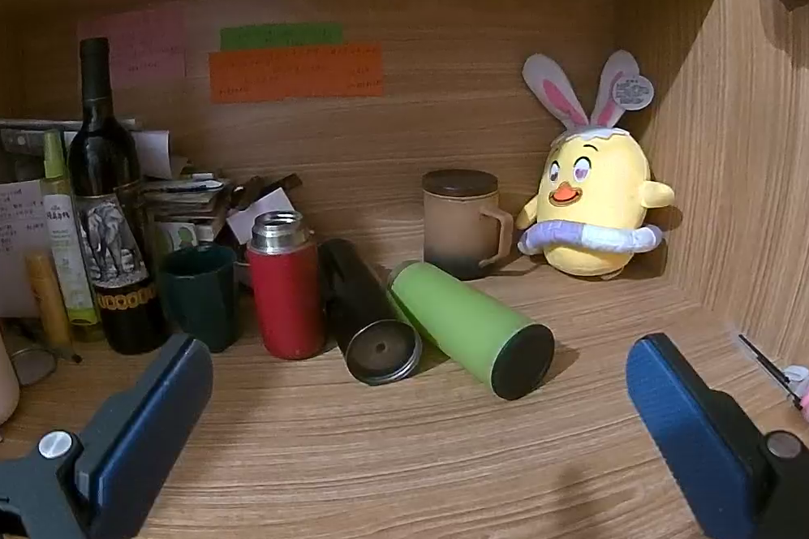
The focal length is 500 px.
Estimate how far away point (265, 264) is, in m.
0.396
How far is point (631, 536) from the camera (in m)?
0.225
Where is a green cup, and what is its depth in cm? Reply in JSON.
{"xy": [508, 351], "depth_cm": 35.2}
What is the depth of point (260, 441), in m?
0.317
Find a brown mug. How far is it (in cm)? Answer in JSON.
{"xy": [467, 230], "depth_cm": 55.8}
